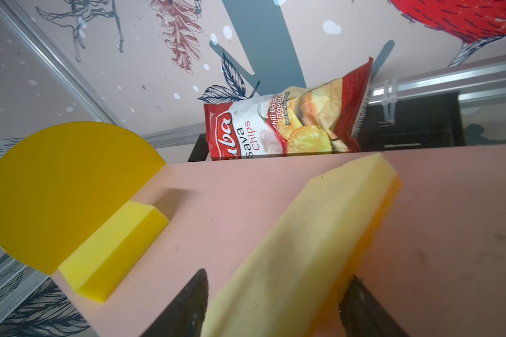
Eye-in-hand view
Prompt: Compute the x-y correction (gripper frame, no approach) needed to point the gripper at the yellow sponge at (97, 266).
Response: Left 15.8 centimetres, down 6.7 centimetres.

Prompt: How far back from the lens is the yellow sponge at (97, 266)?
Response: About 17.5 centimetres.

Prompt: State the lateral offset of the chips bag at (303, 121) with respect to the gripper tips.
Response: Right 3.6 centimetres.

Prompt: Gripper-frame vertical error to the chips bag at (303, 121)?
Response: Up 3.3 centimetres.

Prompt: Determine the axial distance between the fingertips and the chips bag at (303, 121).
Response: About 15.0 centimetres.

